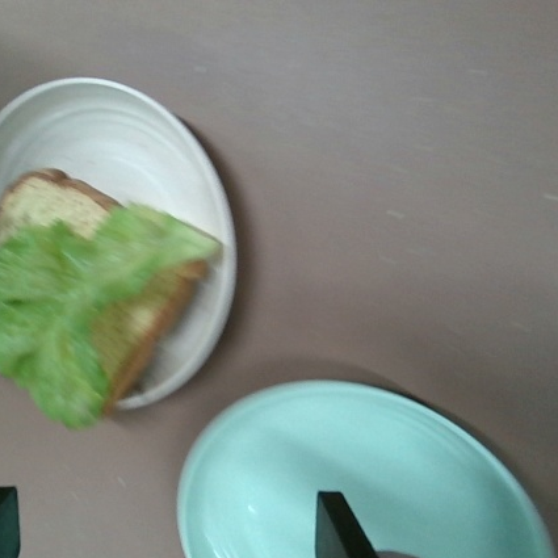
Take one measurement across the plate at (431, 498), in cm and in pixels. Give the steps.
Physical size ≈ 18.9 cm
Edge pixels: (179, 518), (516, 481)
Size in the image = √((516 - 179)² + (518 - 481)²) = 339 px
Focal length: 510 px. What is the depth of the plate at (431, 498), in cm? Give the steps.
Depth = focal length · physical size / size in the image = 510 · 18.9 / 339 = 28.4 cm
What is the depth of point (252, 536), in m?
0.33
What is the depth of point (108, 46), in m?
0.30
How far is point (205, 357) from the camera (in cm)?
31.9
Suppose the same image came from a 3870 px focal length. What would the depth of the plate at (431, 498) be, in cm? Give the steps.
Depth = focal length · physical size / size in the image = 3870 · 18.9 / 339 = 215.8 cm
